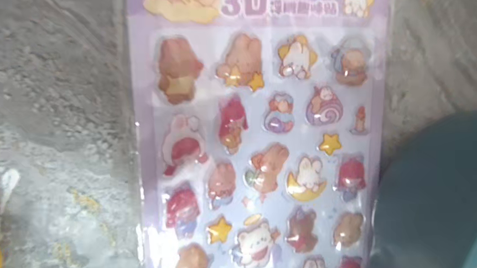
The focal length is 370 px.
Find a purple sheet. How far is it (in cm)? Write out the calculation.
Location: (258, 134)
Edges: (138, 173), (378, 173)
Size in the image = 378 - 138 = 240 px
True size ≈ 9.5 cm
Distance from the camera = focal length × true size / size in the image = 370 × 9.5 / 240 = 14.6 cm
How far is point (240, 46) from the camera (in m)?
0.13
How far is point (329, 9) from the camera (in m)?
0.14
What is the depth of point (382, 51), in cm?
14.7
